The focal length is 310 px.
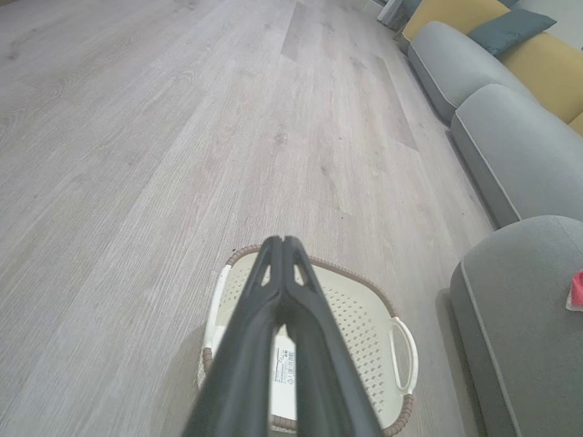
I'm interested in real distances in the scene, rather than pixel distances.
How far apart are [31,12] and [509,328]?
4.916ft

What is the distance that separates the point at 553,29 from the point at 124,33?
338.5cm

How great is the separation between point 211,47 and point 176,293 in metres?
1.061

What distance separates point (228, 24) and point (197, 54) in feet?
1.495

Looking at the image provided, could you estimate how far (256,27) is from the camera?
1580 mm

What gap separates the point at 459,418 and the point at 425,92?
2.143 meters

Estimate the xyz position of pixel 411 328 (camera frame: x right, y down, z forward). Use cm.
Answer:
(27.7, 25.5, 71.9)

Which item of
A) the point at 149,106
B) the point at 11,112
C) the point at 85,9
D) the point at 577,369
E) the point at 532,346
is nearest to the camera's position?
the point at 577,369

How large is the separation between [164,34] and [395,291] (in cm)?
119.0

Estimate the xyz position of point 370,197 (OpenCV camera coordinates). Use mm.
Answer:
(254, -69, 1002)

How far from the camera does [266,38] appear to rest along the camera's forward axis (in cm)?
154.7

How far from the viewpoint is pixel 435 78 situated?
202.9cm

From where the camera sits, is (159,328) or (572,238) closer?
(159,328)

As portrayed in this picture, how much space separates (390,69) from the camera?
2221mm

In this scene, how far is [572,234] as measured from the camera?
583mm

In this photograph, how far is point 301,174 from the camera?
916mm

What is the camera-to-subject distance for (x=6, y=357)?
395 millimetres

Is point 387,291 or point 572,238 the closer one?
point 572,238

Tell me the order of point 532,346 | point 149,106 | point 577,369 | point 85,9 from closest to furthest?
point 577,369 < point 532,346 < point 149,106 < point 85,9

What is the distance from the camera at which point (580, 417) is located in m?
0.441

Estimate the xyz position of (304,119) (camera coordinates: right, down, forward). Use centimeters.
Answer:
(4.7, -37.8, 115.5)

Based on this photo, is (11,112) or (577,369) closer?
(577,369)

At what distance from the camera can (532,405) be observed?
19.98 inches
